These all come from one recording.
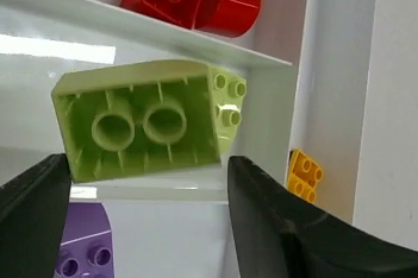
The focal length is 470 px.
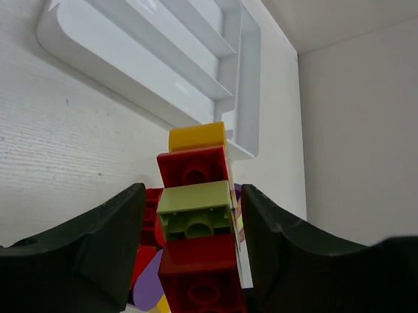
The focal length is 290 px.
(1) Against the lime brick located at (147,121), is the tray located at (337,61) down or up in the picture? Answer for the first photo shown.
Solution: Up.
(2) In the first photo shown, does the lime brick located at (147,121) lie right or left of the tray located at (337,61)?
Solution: Left.
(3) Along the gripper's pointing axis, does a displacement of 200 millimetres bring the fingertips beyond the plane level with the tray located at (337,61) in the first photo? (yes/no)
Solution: Yes.
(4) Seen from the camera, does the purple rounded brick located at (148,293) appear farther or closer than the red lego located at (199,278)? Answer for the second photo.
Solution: Farther.
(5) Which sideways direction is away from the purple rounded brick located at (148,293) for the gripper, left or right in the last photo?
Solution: Right.
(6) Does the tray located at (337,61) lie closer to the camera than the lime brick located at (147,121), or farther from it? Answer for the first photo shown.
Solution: Farther.
